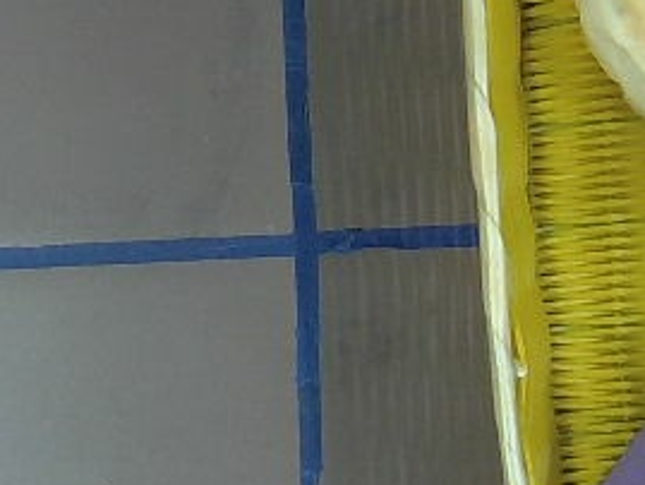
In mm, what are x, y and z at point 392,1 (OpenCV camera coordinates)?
(29, -103, 485)

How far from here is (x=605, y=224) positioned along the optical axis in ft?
1.632

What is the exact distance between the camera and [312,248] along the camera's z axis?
490 millimetres

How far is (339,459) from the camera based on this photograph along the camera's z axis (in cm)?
49.7

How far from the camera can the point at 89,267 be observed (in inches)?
18.87

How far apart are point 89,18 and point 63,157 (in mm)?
61

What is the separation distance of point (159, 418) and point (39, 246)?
9.3 centimetres

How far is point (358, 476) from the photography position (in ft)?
1.637

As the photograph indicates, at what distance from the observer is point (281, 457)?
494mm

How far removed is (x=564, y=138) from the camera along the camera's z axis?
0.493 meters

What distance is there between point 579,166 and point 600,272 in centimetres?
4.7

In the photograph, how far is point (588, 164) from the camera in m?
0.495

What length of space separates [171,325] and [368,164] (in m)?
0.111

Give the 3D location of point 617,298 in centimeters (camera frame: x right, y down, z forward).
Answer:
(12.6, 2.4, 49.9)

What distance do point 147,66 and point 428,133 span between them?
0.125m

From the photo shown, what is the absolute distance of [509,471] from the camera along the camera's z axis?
43.1cm

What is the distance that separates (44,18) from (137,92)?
0.051 metres

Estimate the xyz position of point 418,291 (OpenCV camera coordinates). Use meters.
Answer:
(0.041, 0.022, 0.496)
